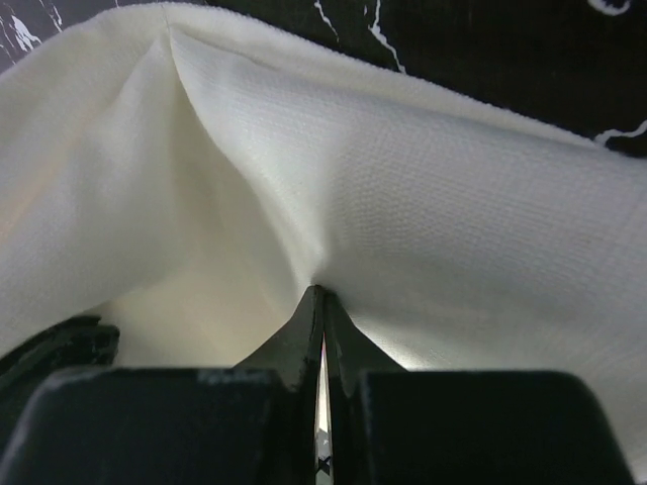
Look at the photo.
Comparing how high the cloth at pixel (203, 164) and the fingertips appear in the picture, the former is higher.
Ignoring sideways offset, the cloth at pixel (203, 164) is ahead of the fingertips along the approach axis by 20 mm.
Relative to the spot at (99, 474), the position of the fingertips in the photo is higher.
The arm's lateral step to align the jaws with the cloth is 37 mm to the left.
